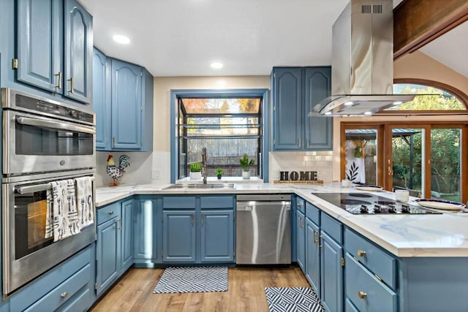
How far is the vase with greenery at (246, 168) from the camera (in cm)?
372.5
